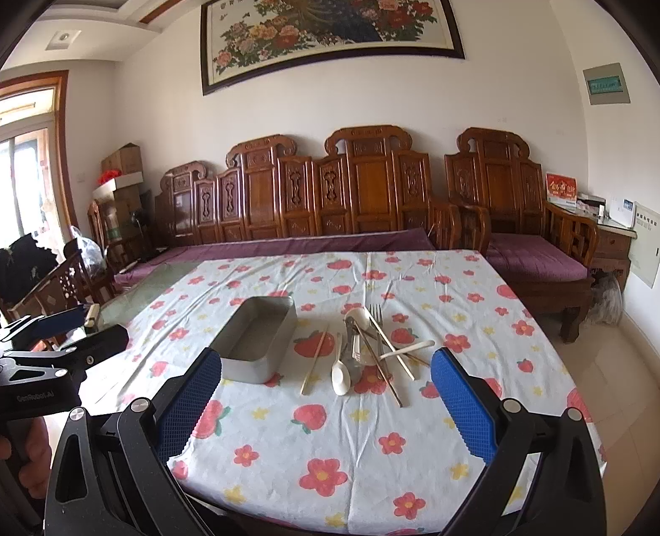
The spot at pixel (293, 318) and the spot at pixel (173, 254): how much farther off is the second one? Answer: Around 108.8 cm
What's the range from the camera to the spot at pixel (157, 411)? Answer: Around 6.3 cm
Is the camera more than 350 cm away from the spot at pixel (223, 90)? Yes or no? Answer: No
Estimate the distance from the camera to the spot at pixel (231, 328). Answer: Around 49.1 cm
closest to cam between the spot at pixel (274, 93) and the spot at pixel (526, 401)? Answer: The spot at pixel (526, 401)
